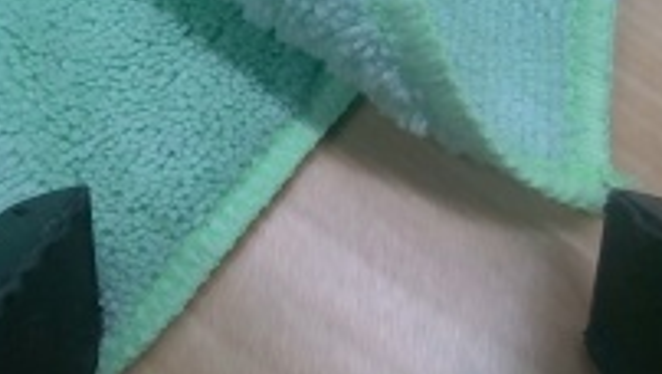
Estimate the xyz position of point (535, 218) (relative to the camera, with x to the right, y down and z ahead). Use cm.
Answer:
(3.1, 0.5, 11.1)

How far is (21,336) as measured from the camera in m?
0.068

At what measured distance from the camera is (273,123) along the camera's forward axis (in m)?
0.103

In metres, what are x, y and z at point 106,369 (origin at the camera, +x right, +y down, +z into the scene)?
(-0.032, 0.026, 0.098)

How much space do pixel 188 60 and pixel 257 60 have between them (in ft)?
0.035

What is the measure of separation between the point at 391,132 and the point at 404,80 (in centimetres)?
2.2

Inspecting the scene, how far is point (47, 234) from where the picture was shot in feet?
0.252

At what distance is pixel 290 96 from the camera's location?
0.345 feet

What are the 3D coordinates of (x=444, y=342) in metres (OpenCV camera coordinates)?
(0.016, 0.023, 0.105)

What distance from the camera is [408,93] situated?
0.313 ft

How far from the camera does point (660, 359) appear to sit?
3.21 inches

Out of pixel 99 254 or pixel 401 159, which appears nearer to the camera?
pixel 99 254

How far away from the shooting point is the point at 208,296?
0.341 feet

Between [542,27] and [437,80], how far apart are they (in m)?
0.030

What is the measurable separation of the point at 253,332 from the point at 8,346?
0.144 feet

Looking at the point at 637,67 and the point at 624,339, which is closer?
the point at 624,339

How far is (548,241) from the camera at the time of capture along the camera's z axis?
0.368ft

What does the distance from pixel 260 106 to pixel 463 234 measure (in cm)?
3.7

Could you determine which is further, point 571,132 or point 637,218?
point 571,132

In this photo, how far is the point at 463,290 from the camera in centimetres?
10.9
